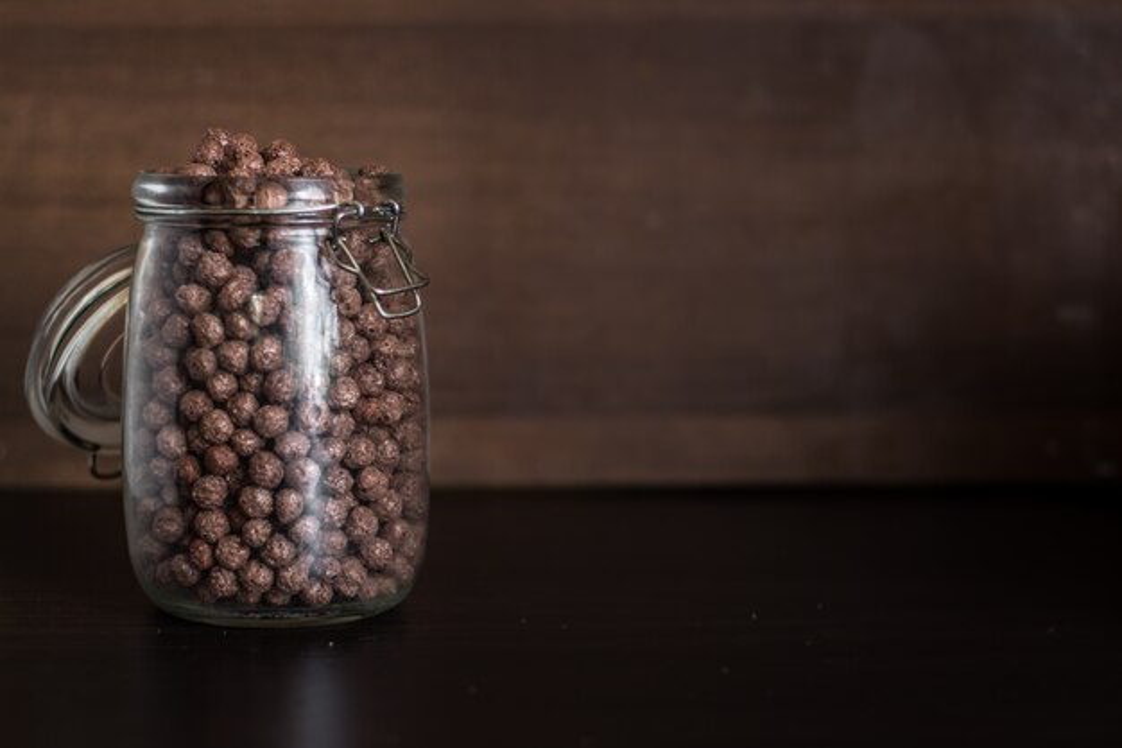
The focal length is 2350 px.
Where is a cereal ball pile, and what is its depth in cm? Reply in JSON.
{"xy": [275, 397], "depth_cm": 83.9}
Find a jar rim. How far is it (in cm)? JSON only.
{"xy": [248, 189], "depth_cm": 84.2}
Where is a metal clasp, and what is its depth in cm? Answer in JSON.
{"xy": [395, 248], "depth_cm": 87.8}
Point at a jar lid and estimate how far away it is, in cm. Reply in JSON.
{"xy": [83, 357], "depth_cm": 95.0}
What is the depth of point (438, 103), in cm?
115.2
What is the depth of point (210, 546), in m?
0.85
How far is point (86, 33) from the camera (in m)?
1.14
